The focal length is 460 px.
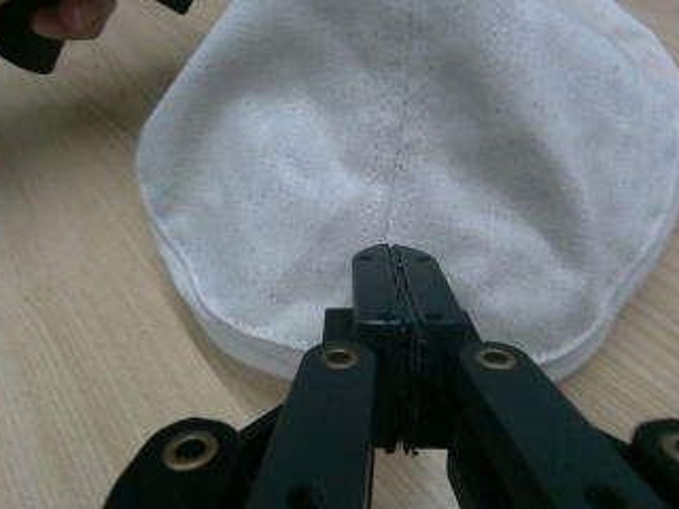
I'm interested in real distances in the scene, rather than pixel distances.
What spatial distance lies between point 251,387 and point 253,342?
1.7 centimetres

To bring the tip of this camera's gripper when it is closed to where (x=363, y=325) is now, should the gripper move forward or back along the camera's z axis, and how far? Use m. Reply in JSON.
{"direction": "back", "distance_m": 0.035}

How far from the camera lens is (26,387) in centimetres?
13.8

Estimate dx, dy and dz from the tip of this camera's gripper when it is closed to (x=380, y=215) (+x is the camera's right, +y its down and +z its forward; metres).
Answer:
(0.000, -0.017, 0.015)

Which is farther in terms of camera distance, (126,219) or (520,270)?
(126,219)

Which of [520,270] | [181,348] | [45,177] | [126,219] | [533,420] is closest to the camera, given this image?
[533,420]

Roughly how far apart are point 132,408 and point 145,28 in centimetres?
24.7

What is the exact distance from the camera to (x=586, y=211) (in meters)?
0.115

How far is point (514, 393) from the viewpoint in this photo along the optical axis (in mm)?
61

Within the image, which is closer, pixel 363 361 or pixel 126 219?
pixel 363 361

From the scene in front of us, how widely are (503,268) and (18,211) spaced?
0.613 ft

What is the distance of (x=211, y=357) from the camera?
13.8 centimetres

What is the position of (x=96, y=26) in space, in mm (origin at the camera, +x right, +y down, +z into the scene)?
(-99, -93, 189)

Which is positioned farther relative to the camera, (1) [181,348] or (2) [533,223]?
(1) [181,348]

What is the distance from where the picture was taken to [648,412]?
0.398ft

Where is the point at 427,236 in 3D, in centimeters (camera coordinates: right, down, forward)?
(2.4, -0.5, 12.3)

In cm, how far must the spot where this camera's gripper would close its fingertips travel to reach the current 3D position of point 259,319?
3.5

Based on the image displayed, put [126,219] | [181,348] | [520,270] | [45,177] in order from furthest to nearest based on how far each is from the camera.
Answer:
1. [45,177]
2. [126,219]
3. [181,348]
4. [520,270]

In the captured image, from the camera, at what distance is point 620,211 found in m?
0.124

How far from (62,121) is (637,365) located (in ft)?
0.854

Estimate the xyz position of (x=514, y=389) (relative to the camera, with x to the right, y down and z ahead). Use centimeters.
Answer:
(2.4, 1.8, 6.2)

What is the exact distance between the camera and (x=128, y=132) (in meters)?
0.218

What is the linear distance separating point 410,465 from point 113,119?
20.6cm

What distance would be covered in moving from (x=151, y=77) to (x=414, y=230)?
7.71 inches

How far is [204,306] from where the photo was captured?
0.404 ft

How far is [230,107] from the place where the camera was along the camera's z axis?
5.76 inches

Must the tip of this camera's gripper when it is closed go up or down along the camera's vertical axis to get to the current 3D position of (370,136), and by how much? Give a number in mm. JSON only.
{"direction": "up", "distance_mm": 42}
